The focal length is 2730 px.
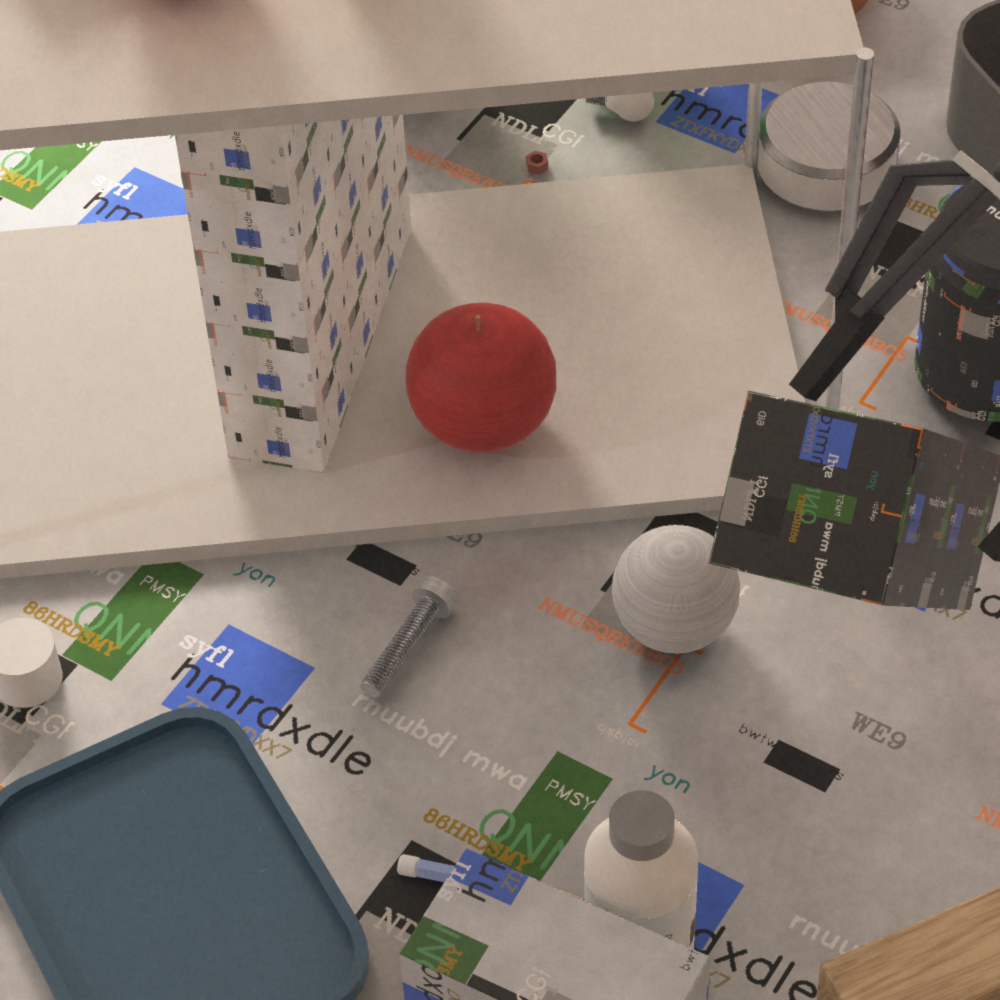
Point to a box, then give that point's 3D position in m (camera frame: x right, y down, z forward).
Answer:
(294, 272), at (-0.104, -0.116, 1.386)

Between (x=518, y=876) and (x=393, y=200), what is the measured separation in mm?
468

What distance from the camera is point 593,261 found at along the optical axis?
5.267ft

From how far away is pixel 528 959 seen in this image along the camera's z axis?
1.231 meters

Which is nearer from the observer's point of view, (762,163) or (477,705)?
(477,705)

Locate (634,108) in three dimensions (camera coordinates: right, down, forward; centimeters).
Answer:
(8.3, -24.1, 168.1)

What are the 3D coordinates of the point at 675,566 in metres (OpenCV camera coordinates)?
(0.089, 0.034, 1.391)

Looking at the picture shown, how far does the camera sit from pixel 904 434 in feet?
3.600

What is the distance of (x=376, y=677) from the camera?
141.3cm

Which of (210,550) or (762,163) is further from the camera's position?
(762,163)

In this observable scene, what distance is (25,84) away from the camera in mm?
1256

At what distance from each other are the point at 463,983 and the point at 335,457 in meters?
0.384

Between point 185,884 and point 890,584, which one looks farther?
point 185,884

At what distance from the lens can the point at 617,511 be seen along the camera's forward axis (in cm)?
149.0

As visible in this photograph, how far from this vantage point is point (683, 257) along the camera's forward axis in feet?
5.267

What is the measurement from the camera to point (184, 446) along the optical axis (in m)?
1.523

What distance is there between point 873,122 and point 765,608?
1.149ft

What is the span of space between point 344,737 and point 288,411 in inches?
7.28

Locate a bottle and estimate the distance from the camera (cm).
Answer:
(644, 866), 124.6 cm
